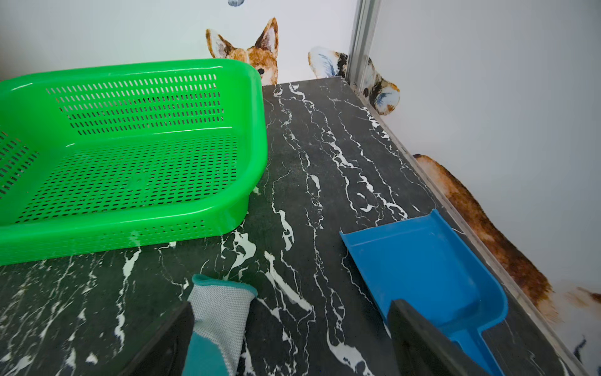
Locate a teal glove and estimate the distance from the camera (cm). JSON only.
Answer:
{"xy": [221, 312], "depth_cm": 20.0}

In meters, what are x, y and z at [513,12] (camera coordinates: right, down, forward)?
(0.212, -0.158, 0.200)

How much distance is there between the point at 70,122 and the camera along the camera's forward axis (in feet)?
1.104

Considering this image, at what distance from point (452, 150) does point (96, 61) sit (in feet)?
2.104

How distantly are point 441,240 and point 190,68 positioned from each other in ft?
1.339

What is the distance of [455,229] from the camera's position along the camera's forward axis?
0.861 feet

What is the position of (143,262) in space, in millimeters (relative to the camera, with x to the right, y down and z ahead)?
(-167, 75, 238)

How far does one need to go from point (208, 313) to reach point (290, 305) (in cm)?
7.9

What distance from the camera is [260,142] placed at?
0.781 feet

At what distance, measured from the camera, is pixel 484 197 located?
26.0 centimetres

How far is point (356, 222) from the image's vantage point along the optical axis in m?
0.266

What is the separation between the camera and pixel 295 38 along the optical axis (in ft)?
1.511

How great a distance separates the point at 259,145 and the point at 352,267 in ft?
0.533

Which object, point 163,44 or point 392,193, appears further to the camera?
point 163,44

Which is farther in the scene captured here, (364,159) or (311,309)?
(364,159)

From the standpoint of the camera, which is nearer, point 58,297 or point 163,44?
point 58,297

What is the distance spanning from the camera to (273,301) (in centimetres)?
21.1

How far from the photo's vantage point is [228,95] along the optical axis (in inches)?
13.47
